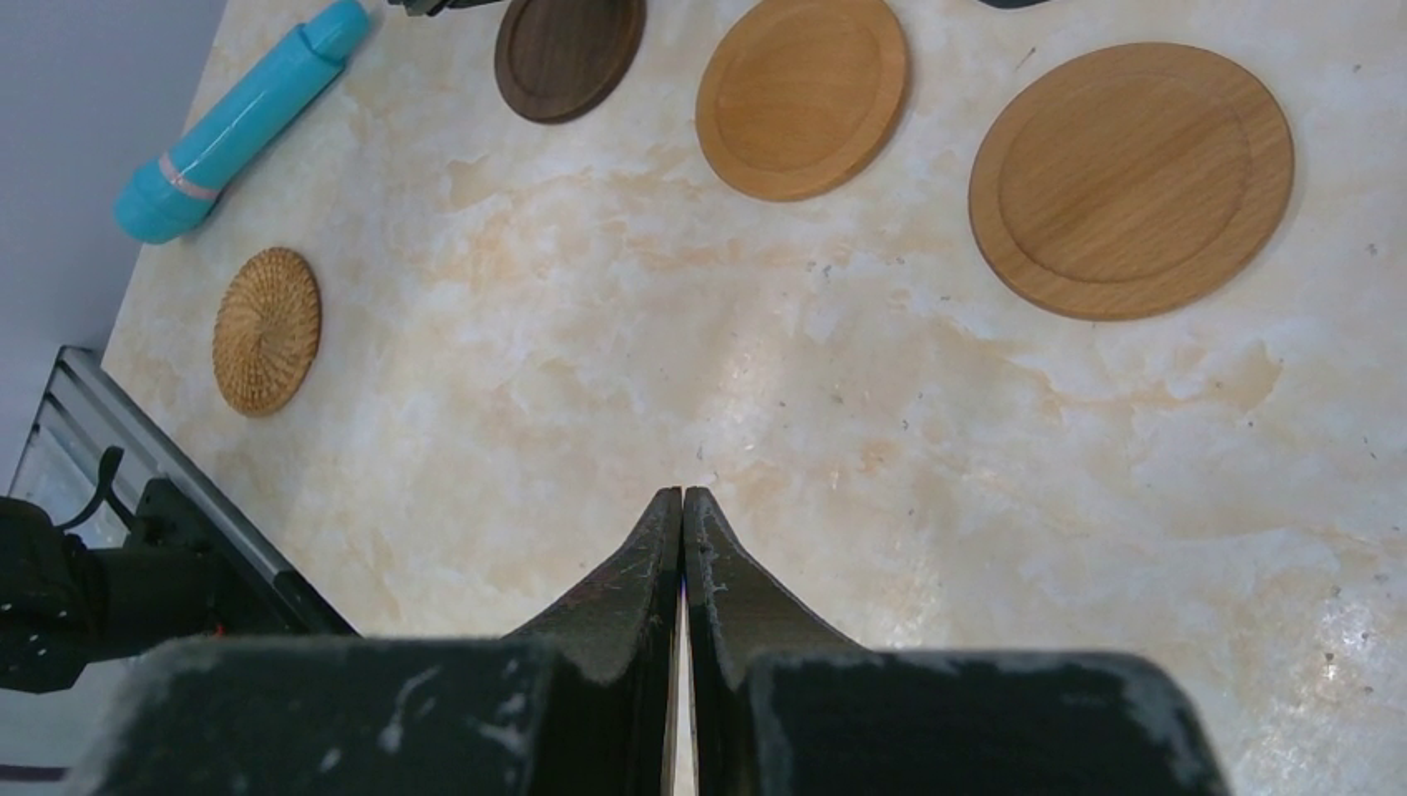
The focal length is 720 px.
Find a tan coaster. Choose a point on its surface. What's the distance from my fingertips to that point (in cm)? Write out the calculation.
Where the fingertips would meet: at (684, 502), depth: about 14.9 cm
Tan coaster: at (271, 307), depth: about 44.4 cm
Forward = object depth - fingertip depth = 44.4 - 14.9 = 29.5 cm
Right of the fingertips: about -26.6 cm
Down from the fingertips: about -8.0 cm
Total distance = sqrt(forward^2 + right^2 + down^2) = sqrt(29.5^2 + (-26.6)^2 + (-8.0)^2) = 40.5 cm
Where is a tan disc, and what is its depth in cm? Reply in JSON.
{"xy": [1135, 156], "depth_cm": 22.5}
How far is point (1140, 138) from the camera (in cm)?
22.5
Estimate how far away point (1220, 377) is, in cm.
21.3
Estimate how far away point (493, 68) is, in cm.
38.2
